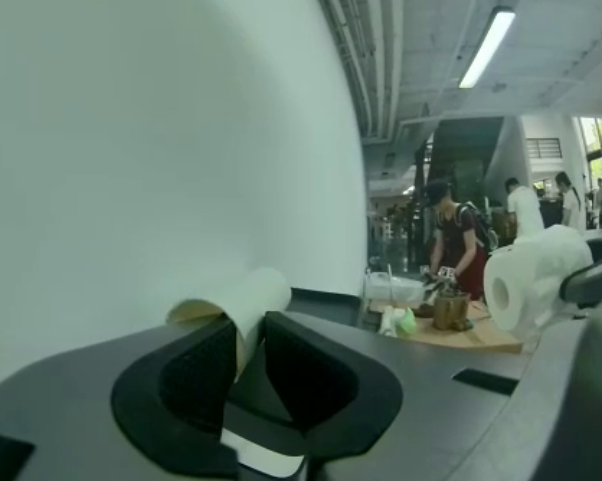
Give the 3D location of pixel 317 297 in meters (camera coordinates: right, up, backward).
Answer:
(0.018, -0.061, -0.236)

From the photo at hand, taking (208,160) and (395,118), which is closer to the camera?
(208,160)

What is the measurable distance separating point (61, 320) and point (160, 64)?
0.511 ft

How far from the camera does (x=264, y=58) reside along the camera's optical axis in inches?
8.63

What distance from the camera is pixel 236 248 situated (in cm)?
18.5

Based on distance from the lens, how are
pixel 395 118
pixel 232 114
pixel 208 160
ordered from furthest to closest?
pixel 395 118
pixel 232 114
pixel 208 160

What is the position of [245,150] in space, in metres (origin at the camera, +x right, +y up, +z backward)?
(-0.050, 0.086, -0.189)

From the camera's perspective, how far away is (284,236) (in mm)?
289

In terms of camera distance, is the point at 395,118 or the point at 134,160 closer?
the point at 134,160

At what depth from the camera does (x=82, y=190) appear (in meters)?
0.064

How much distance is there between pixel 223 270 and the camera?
0.169m

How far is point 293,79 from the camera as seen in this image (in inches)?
12.50

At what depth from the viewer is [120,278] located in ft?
0.282

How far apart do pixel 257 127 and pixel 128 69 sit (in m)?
0.146

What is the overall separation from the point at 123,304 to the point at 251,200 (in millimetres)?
144

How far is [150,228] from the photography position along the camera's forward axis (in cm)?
10.2

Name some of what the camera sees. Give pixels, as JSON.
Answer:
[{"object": "old roll", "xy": [245, 295]}]

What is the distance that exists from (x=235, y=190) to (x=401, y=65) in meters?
2.764
